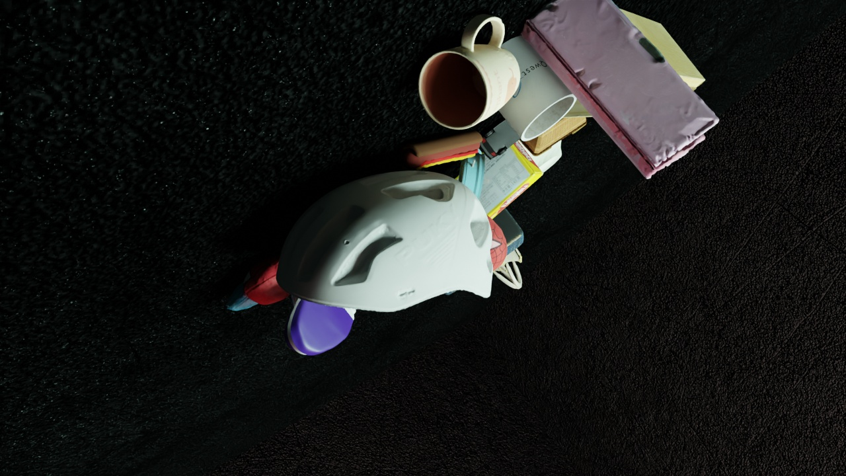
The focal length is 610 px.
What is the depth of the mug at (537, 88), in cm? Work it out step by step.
Edge pixels: (502, 45), (564, 116)
Real size ≈ 11.7 cm
Size in the image = √((564 − 502)² + (116 − 45)²) = 94 px
Distance from the camera = focal length × real size ÷ size in the image = 610 × 11.7 ÷ 94 = 75.9 cm
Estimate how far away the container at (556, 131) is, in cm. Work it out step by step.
Edge pixels: (530, 152), (585, 109)
Real size ≈ 11.7 cm
Size in the image = √((585 − 530)² + (152 − 109)²) = 70 px
Distance from the camera = focal length × real size ÷ size in the image = 610 × 11.7 ÷ 70 = 102.0 cm
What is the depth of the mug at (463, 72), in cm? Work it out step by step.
Edge pixels: (421, 102), (504, 26)
Real size ≈ 12.2 cm
Size in the image = √((504 − 421)² + (102 − 26)²) = 113 px
Distance from the camera = focal length × real size ÷ size in the image = 610 × 12.2 ÷ 113 = 65.9 cm
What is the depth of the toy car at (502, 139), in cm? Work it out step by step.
Edge pixels: (482, 152), (513, 128)
Real size ≈ 6.1 cm
Size in the image = √((513 − 482)² + (152 − 128)²) = 39 px
Distance from the camera = focal length × real size ÷ size in the image = 610 × 6.1 ÷ 39 = 95.4 cm
